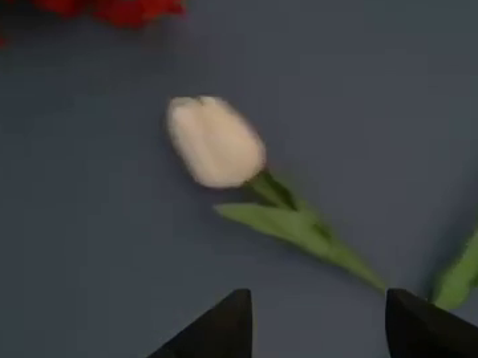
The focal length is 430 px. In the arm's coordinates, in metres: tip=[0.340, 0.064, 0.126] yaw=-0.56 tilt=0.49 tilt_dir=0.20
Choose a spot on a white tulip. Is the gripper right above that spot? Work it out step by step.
White tulip: pixel (215, 141)
Going straight down, the gripper lands at: (216, 264)
Error right in the picture ≈ -0.007 m
Error up in the picture ≈ 0.060 m
Picture right, in the arm's axes = (cos(yaw), sin(yaw)) = (cos(-0.56), sin(-0.56)) = (0.847, -0.531)
Picture up, in the arm's axes = (-sin(yaw), cos(yaw)) = (0.531, 0.847)
Move = error right * picture right + error up * picture up = -0.007 * (0.847, -0.531) + 0.060 * (0.531, 0.847) = (0.026, 0.055) m
New position = tip + move = (0.340, 0.064) + (0.026, 0.055) = (0.366, 0.119) m
Distance to move = sqrt(0.026^2 + 0.055^2) = 0.061 m
Lined up (within 0.02 m)? 0.061 >= 0.02, so no
